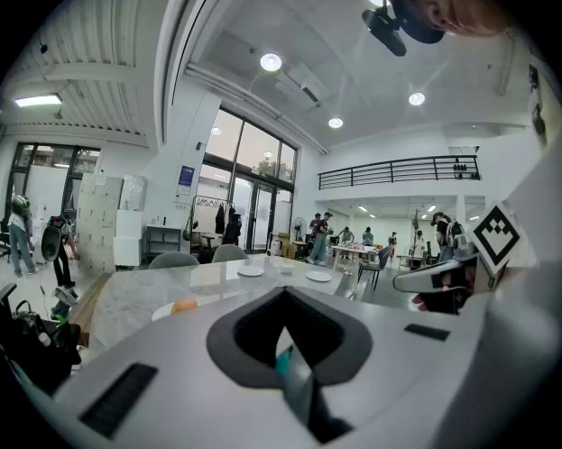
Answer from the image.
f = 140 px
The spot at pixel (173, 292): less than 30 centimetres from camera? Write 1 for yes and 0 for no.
0

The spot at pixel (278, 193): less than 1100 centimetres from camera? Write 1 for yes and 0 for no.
1

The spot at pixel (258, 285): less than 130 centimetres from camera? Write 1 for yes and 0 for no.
1

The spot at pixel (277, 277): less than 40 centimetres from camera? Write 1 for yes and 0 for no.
0

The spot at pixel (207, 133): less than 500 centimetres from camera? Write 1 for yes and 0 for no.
1

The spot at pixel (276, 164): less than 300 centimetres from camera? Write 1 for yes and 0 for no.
0

